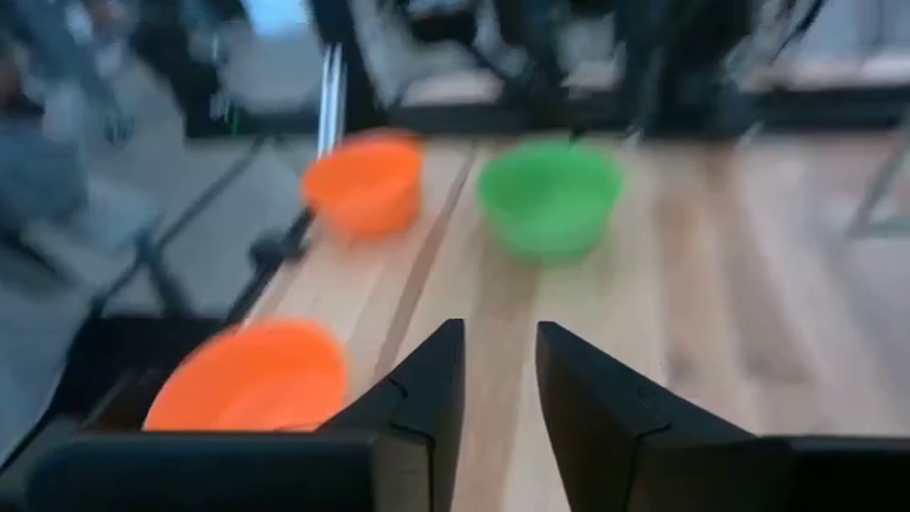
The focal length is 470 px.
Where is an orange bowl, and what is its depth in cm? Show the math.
Location: (361, 182)
Opposite edges: (302, 184), (418, 184)
Size in pixels = 418 − 302 = 116 px
Real size ≈ 11.0 cm
Depth = focal length × real size ÷ size in pixels = 470 × 11.0 ÷ 116 = 44.6 cm
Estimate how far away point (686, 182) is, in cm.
41.9
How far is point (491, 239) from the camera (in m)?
0.403
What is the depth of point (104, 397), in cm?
28.2
